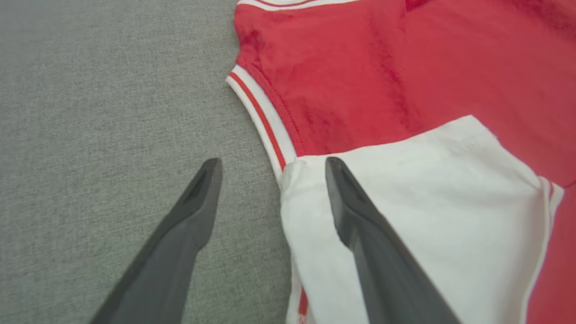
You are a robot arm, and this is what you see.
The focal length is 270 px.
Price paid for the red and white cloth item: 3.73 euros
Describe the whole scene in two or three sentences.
A red and white piece of clothing with striped trim lies on a grey, fabric-like surface. Two dark gripper fingers reach in from the bottom of the view, one over the grey surface and the other over a white part of the cloth.

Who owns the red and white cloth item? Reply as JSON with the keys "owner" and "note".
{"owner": null, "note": "The photo does not show who owns it."}

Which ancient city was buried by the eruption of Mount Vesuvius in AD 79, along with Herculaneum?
Pompeii

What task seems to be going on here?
The gripper seems to be handling a garment, perhaps to fold it or straighten it out.

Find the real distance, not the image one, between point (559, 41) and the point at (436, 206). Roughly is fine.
about 216 millimeters

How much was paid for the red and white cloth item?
It cost 3.73 euros.

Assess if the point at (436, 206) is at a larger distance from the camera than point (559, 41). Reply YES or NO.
NO

